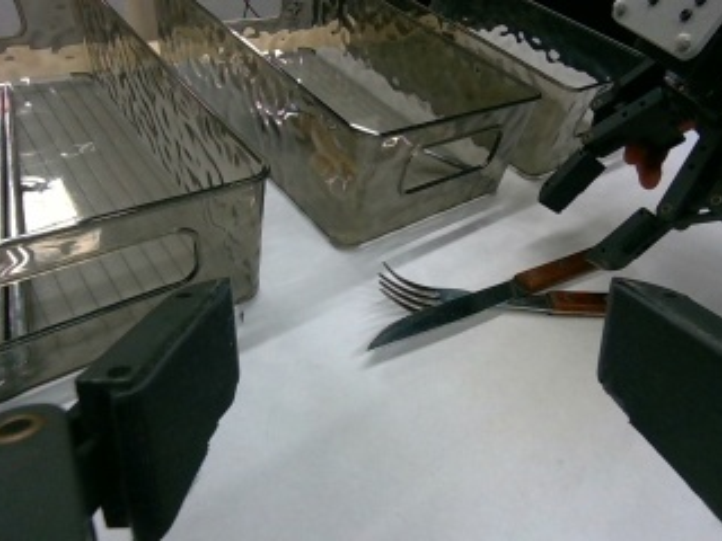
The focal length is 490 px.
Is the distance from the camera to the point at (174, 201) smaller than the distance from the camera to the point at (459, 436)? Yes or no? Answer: yes
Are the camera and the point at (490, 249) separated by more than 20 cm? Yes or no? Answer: yes
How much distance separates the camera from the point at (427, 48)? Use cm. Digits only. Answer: 37.4
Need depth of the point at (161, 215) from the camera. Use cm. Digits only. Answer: 17.9
